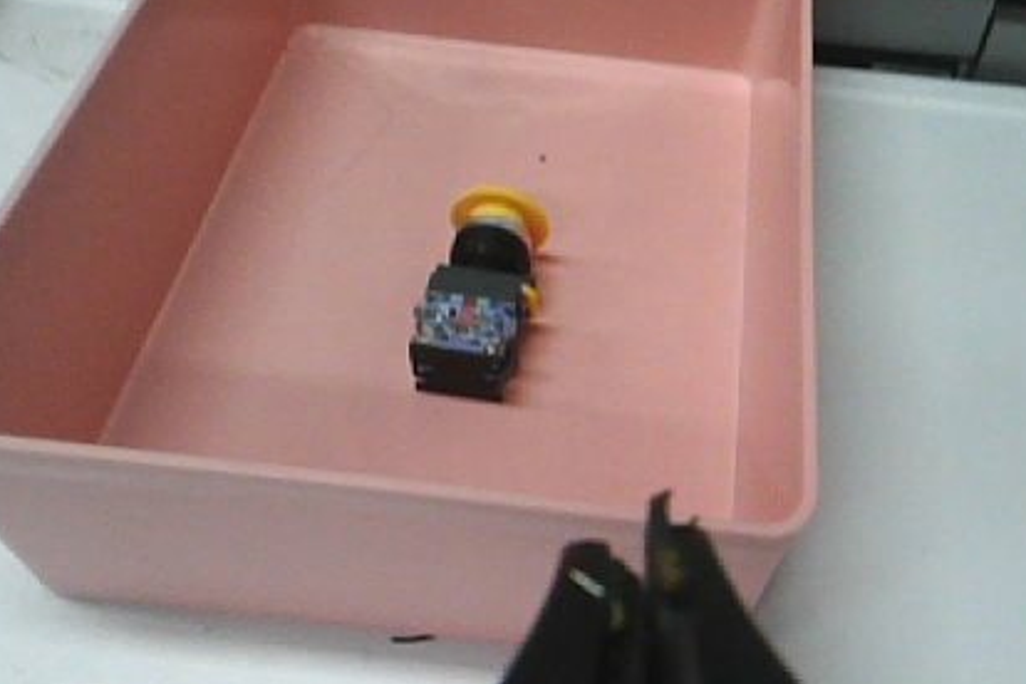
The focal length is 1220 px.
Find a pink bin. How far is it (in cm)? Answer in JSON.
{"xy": [380, 23], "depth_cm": 57.1}
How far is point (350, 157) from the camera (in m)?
0.52
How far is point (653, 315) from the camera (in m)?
0.48
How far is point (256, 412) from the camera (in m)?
0.43
